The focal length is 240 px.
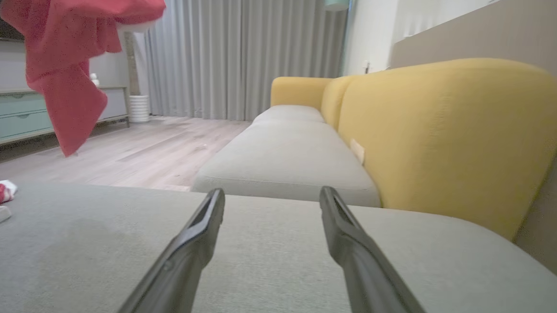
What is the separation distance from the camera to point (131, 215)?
1.198ft

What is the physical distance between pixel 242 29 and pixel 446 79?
11.837 ft

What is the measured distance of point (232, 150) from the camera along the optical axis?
0.86m

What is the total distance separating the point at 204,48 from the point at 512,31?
3740 millimetres

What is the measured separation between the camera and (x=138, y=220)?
0.35m

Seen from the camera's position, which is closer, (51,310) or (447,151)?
(51,310)

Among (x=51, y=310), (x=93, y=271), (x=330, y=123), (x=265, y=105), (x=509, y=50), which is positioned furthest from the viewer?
(x=265, y=105)

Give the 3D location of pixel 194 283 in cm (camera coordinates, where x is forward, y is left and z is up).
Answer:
(6.9, 2.6, -4.0)

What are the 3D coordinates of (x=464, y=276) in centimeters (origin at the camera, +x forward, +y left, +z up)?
(28.9, -23.8, -15.2)

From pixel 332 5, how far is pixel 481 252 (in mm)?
3328

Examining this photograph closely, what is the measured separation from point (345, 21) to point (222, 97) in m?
2.11

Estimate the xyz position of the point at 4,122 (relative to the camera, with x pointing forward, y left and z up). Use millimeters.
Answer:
(1558, 1988, 255)

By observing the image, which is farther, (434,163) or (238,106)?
(238,106)

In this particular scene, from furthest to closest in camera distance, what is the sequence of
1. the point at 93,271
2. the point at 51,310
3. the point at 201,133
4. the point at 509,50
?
the point at 201,133 > the point at 509,50 > the point at 93,271 > the point at 51,310

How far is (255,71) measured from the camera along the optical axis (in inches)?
147.38

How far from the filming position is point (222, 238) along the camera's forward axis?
319 mm

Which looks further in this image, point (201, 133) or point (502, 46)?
point (201, 133)

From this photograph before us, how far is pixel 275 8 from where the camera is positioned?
3488 millimetres

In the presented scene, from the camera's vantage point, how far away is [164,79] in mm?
3875

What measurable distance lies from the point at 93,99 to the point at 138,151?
1.91 meters

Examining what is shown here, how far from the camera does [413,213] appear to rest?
478 millimetres

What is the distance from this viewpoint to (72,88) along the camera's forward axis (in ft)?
1.01

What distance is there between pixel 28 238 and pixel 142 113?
11.204 feet
